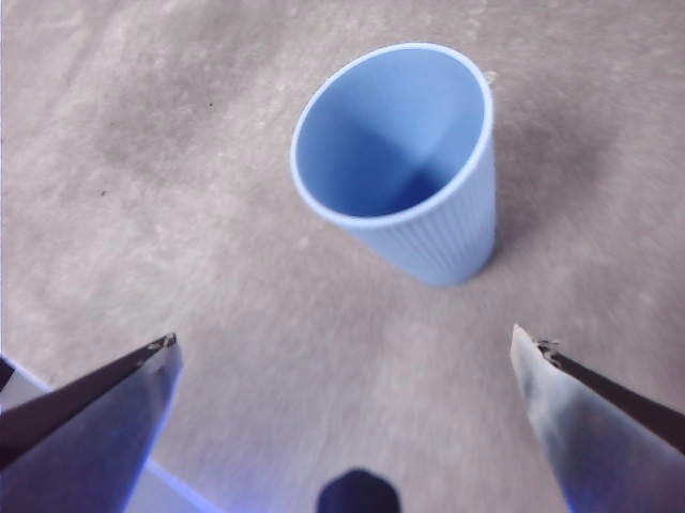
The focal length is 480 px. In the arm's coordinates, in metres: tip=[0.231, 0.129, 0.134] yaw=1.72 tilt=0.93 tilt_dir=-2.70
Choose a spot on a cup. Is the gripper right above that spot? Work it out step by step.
Cup: pixel (393, 162)
Spot straight below the gripper: (439, 423)
Error right in the image ≈ -0.003 m
Error up in the image ≈ 0.118 m
Image right, in the arm's axes = (cos(yaw), sin(yaw)) = (cos(1.72), sin(1.72)) = (-0.149, 0.989)
Image up, in the arm's axes = (-sin(yaw), cos(yaw)) = (-0.989, -0.149)
Move = error right × image right + error up × image up = -0.003 × (-0.149, 0.989) + 0.118 × (-0.989, -0.149) = (-0.116, -0.021) m
Target = tip + move = (0.231, 0.129) + (-0.116, -0.021) = (0.115, 0.108) m
Distance to move = √((-0.116)² + (-0.021)²) = 0.118 m
Lined up (within 0.02 m)? 0.118 ≥ 0.02, so no
